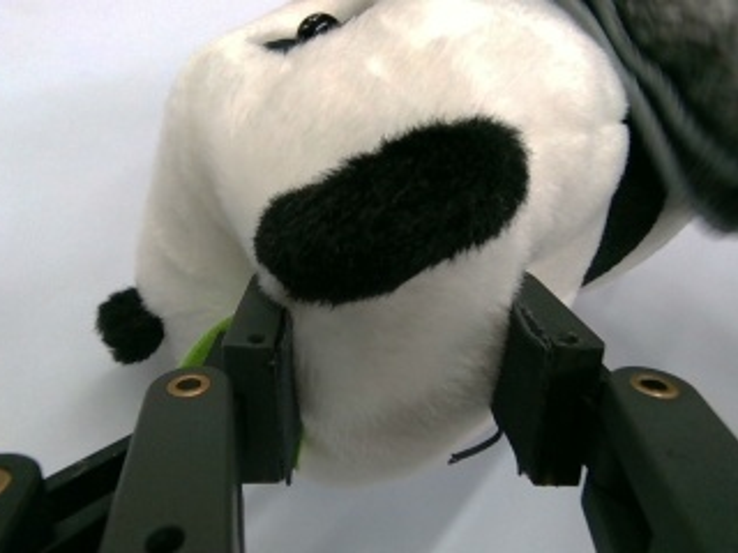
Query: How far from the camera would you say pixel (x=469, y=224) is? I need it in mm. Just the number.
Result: 91
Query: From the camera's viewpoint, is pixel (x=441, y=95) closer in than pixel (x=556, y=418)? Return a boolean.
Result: false
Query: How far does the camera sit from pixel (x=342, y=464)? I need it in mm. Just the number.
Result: 97
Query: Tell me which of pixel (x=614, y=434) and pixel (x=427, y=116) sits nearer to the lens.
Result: pixel (x=614, y=434)
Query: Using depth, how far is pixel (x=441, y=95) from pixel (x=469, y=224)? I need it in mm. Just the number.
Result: 28
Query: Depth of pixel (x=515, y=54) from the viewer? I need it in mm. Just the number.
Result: 106
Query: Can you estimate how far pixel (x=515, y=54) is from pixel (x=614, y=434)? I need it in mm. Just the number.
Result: 77
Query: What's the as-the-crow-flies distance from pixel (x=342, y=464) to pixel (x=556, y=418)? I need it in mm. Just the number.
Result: 42
